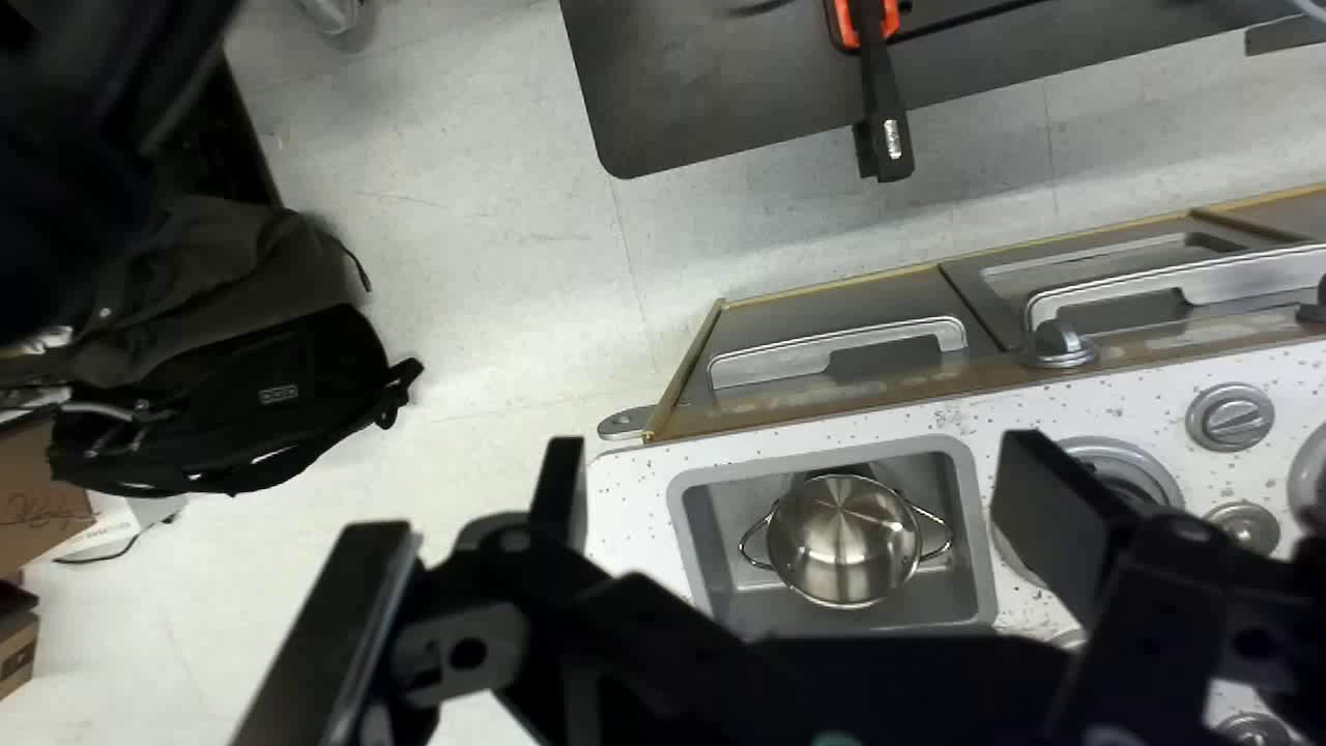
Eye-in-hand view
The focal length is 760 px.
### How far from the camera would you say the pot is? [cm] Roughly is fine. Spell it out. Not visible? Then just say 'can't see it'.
seventy-one centimetres

